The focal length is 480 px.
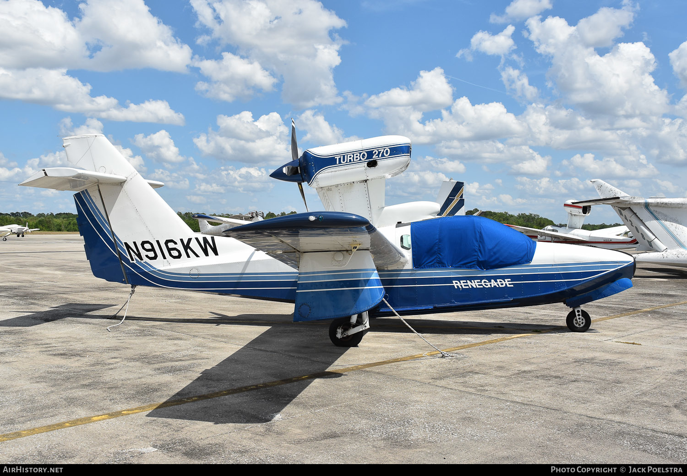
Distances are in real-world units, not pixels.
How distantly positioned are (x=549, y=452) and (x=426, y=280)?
529cm

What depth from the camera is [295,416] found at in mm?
5148

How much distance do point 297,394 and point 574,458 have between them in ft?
10.3

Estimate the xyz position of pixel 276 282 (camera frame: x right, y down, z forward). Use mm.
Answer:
(-1403, 940, 10031)

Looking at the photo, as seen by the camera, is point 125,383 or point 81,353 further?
point 81,353

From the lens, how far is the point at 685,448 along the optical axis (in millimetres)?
4277

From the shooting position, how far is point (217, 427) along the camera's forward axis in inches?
189

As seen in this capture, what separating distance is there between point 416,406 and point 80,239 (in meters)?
76.4

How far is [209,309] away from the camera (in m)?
13.3

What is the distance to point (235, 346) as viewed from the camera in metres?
8.68

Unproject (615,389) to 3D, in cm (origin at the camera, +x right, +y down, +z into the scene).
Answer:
(345, 192, 605)

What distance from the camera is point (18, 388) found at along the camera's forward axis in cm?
604

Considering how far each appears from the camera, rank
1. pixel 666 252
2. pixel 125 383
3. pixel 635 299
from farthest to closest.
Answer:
1. pixel 666 252
2. pixel 635 299
3. pixel 125 383

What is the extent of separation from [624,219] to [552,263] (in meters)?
17.4

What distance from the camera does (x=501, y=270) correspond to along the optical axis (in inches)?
364

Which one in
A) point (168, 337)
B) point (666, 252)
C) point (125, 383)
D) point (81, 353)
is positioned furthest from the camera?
point (666, 252)

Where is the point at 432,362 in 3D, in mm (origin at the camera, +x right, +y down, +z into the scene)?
(1383, 1947, 7434)

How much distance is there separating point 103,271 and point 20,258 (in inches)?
1007

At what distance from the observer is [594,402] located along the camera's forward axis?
553 cm

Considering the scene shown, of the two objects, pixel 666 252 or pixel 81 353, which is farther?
pixel 666 252

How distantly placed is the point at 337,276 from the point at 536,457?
3822 mm

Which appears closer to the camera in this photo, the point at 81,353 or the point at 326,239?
the point at 326,239

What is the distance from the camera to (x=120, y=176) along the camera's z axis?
10156 mm
